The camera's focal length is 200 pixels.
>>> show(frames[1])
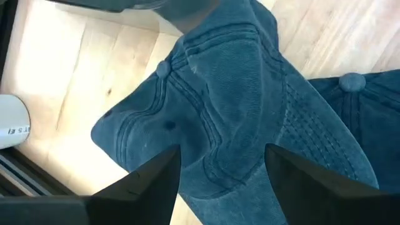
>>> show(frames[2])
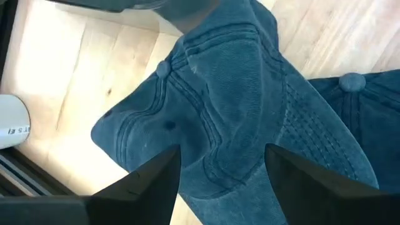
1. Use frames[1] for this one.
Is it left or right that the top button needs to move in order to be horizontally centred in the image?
left
